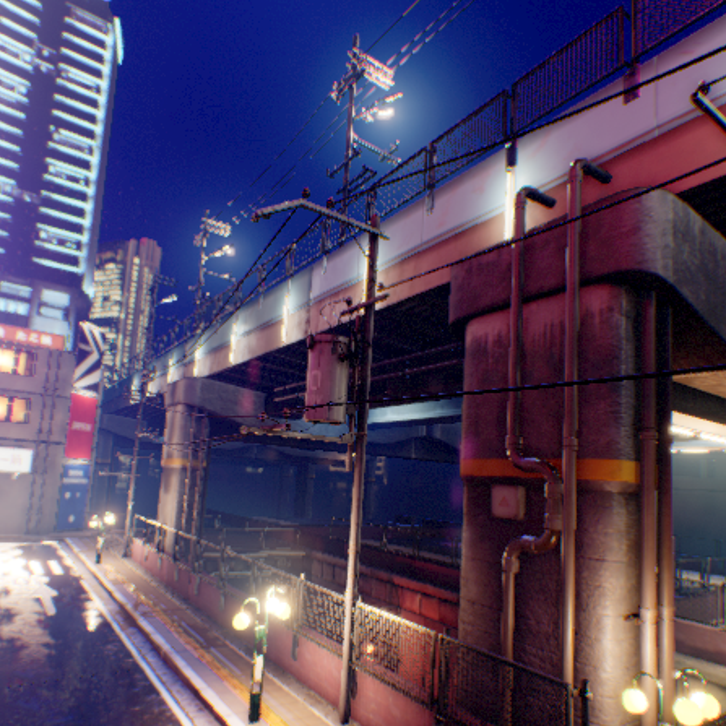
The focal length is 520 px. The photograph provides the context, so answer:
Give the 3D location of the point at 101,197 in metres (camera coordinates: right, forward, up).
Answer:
(-31.29, 63.42, 19.33)

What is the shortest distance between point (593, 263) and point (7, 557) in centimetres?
2763

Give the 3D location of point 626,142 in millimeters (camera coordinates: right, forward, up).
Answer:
(4492, 9667, 3709)

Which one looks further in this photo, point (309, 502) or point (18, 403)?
point (309, 502)

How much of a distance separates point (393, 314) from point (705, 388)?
7.87 m

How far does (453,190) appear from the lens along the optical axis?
13122 millimetres

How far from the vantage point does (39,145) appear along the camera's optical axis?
60435 millimetres

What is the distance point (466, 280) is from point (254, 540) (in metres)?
28.0

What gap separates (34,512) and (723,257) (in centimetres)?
3577

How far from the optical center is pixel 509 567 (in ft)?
27.9

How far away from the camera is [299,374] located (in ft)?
76.7

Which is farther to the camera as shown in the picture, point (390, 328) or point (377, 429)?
point (377, 429)

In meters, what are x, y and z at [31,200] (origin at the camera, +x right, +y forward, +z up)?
(-37.00, 58.87, 17.72)

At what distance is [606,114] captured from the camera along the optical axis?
10101 millimetres

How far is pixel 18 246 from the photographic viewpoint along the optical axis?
57.3m

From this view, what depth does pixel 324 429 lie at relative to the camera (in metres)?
29.9

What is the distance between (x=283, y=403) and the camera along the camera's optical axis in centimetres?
2618

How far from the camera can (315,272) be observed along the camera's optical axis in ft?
59.7

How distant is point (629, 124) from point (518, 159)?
2337mm

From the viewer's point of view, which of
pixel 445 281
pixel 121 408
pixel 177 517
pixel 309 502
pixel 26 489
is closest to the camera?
pixel 445 281

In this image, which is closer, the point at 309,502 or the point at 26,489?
the point at 26,489

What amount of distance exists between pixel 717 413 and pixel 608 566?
21.5 ft

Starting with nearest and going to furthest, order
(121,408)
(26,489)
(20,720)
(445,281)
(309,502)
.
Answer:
1. (20,720)
2. (445,281)
3. (26,489)
4. (121,408)
5. (309,502)
